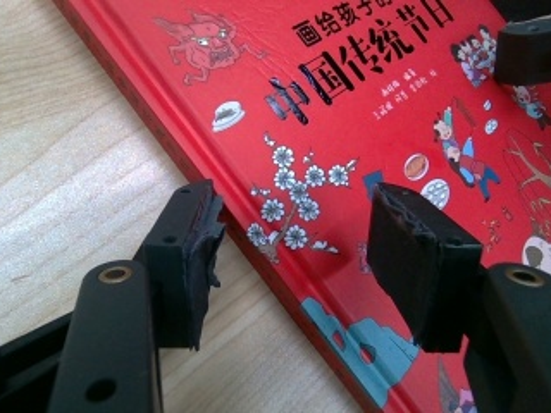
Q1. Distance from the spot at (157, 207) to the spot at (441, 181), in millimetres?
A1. 98 mm.

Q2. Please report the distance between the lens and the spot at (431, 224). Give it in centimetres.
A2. 7.4 cm.

